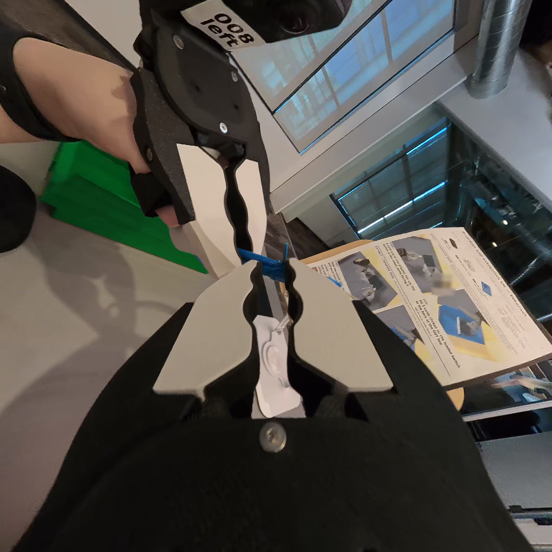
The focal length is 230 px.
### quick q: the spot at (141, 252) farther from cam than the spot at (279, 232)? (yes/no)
no

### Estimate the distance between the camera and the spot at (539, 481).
8.8ft or so.

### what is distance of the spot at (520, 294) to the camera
It's roughly 15.0ft from the lens.

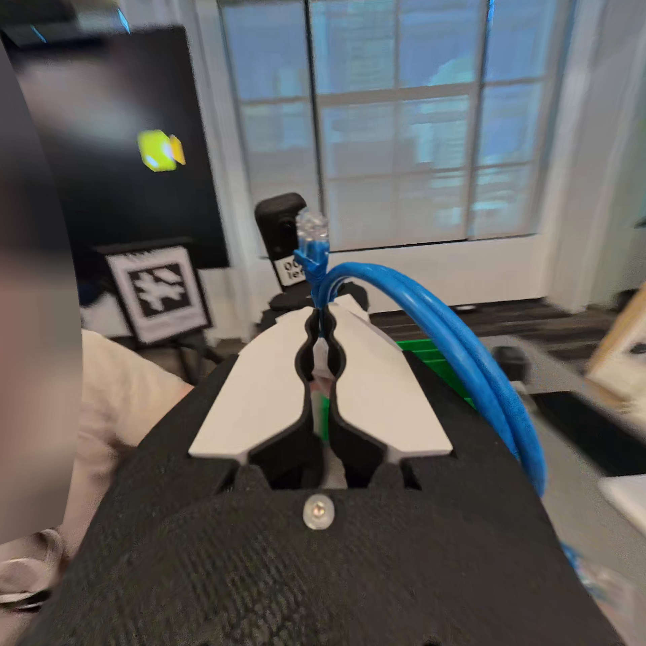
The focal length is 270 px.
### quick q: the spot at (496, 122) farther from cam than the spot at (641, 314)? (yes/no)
yes

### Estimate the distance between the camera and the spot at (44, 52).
3.6ft or so.

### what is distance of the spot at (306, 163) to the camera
It's roughly 8.6ft from the lens.

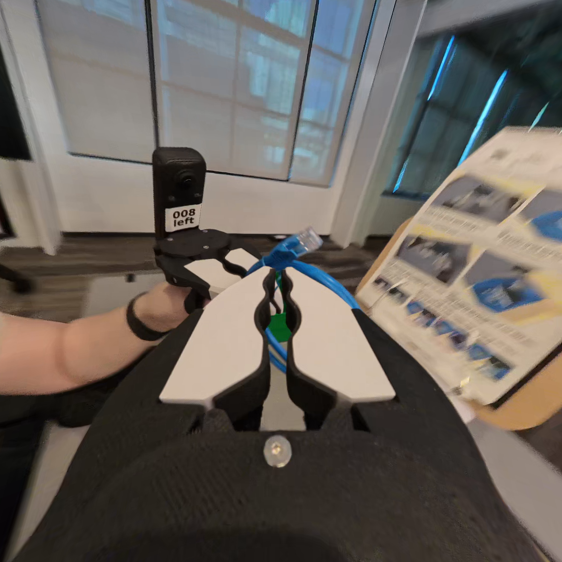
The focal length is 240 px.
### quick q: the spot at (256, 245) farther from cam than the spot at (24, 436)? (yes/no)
yes

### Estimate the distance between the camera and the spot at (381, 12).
8.7ft or so.

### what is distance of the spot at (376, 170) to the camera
It's roughly 11.0ft from the lens.

